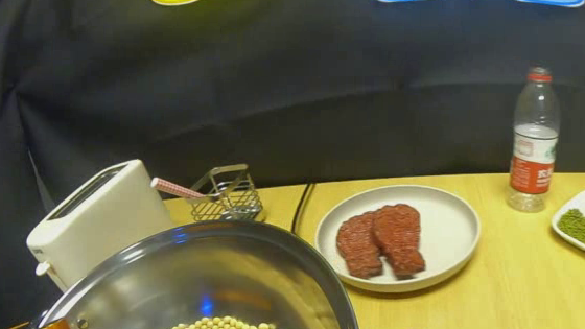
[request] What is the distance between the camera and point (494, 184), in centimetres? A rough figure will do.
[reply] 46
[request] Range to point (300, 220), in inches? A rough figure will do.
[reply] 19
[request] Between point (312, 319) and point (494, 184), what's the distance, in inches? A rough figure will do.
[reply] 17
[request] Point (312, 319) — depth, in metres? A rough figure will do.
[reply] 0.18
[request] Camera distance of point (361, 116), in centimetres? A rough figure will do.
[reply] 53
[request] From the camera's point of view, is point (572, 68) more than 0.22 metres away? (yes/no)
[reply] Yes
